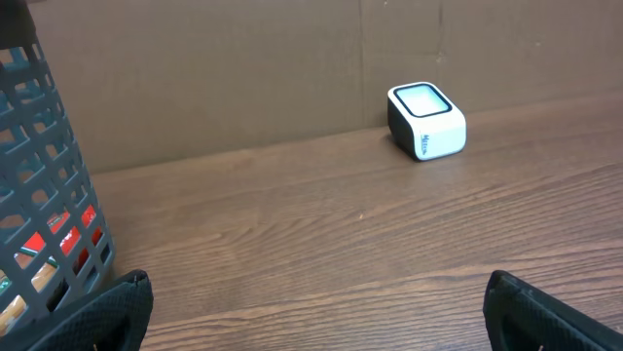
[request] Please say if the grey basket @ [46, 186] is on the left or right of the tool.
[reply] Left.
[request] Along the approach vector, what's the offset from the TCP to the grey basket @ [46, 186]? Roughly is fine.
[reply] 0.14 metres.
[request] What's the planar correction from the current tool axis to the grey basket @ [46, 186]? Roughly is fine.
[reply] Left: 0.20 metres, down: 0.04 metres.
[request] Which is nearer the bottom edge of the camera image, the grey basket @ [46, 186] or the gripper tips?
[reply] The gripper tips.
